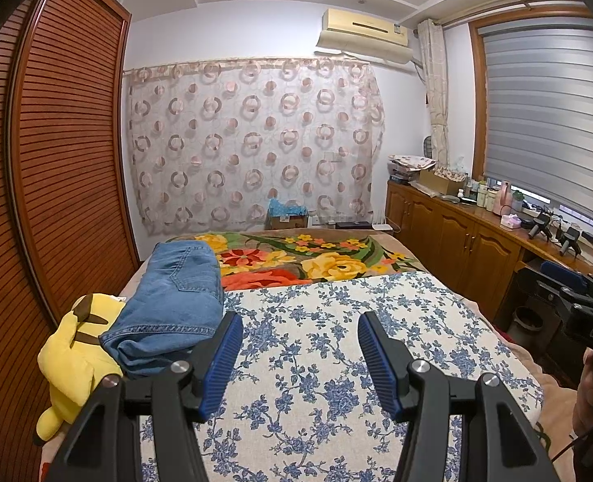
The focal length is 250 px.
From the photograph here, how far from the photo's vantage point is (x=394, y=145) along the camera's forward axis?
2182 millimetres

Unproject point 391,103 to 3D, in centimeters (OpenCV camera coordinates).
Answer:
(88.9, -131.1, 201.0)

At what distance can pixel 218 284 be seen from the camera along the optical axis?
430 millimetres

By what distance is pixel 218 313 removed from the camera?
36.7 cm

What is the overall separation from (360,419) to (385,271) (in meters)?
0.955

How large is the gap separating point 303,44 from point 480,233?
2.008 metres

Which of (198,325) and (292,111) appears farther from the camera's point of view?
(292,111)

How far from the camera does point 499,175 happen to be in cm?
143.8

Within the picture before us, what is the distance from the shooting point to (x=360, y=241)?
1.489 meters

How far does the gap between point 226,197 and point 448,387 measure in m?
2.176

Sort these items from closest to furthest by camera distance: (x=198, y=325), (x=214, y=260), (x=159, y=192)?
(x=198, y=325) < (x=214, y=260) < (x=159, y=192)

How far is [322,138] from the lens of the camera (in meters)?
2.044

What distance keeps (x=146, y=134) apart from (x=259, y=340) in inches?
82.32

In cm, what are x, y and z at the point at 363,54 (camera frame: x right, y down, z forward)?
(59.1, -168.5, 175.4)

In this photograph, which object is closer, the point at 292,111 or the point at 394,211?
the point at 292,111

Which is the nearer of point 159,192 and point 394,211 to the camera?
point 159,192

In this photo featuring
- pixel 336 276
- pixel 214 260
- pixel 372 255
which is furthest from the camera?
pixel 372 255

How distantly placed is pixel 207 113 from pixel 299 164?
90.5 centimetres

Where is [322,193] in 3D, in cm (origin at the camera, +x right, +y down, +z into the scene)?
(22.8, -42.4, 222.7)

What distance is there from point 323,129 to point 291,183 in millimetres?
551

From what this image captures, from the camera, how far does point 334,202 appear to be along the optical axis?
226.1 cm

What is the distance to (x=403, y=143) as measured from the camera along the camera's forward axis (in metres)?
2.184

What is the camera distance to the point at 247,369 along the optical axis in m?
0.342
